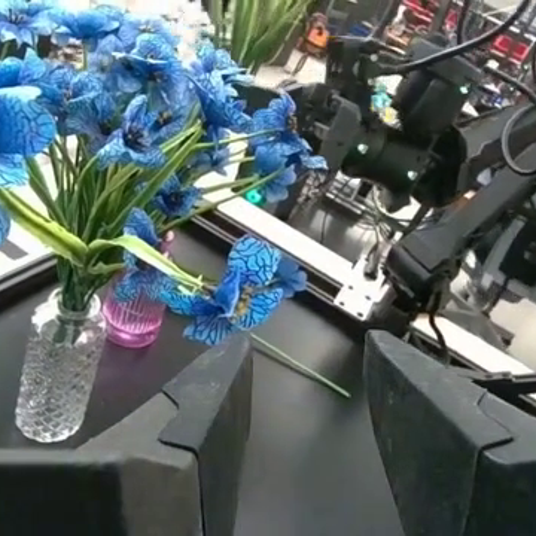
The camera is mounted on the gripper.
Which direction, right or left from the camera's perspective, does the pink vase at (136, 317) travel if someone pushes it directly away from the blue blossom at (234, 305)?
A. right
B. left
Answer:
B
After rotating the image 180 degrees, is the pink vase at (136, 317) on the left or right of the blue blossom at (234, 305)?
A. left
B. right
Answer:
B
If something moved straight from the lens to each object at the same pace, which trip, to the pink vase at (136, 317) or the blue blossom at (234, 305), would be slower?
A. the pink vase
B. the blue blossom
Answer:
A
